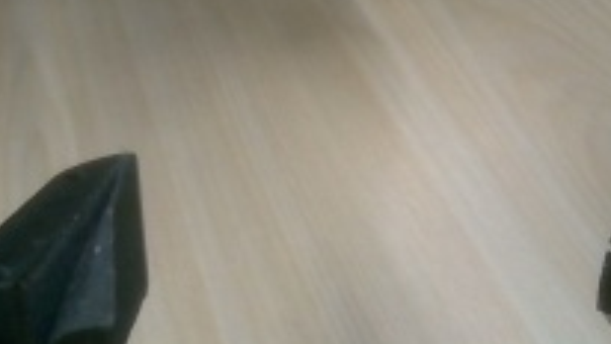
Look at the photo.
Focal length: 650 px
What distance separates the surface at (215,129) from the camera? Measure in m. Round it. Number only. 0.24
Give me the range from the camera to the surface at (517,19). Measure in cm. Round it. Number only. 26
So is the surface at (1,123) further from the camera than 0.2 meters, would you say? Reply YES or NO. YES
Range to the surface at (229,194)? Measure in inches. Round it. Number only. 9
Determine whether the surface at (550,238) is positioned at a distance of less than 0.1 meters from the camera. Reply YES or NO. NO
